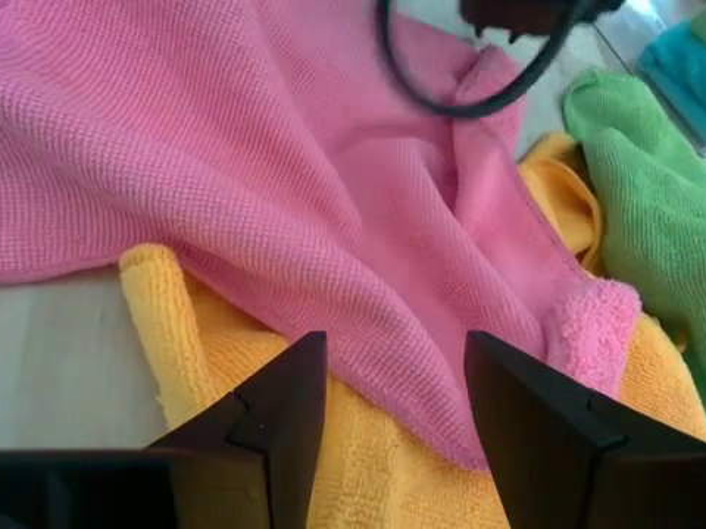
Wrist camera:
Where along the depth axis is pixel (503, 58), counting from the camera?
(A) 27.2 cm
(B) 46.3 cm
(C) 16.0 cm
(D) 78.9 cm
A
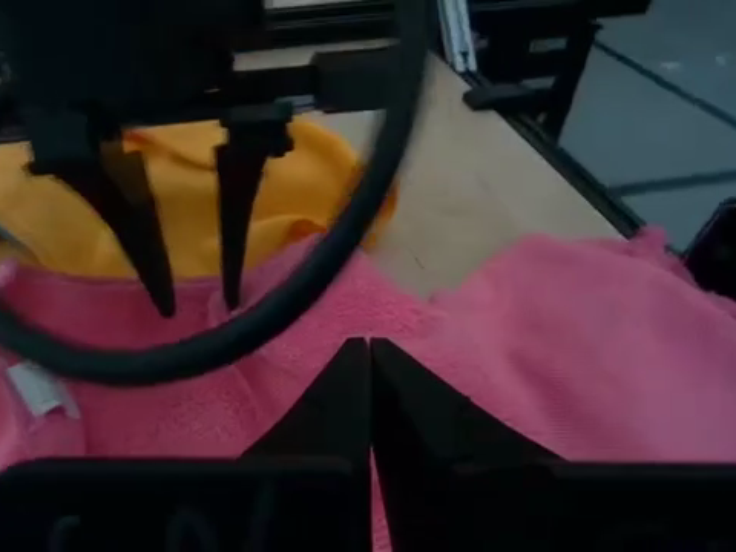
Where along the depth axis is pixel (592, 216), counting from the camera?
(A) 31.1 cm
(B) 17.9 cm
A
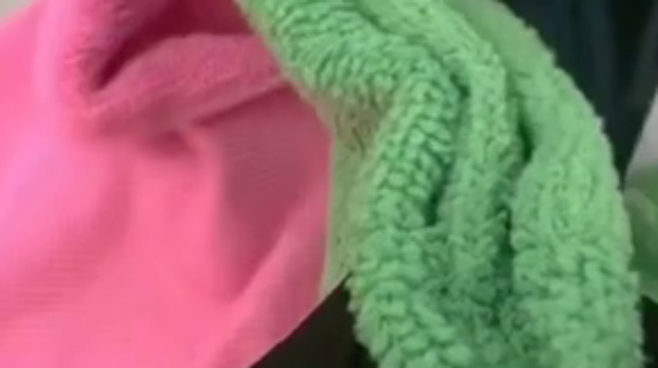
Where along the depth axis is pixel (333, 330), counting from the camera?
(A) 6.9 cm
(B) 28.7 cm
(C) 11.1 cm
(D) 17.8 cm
A
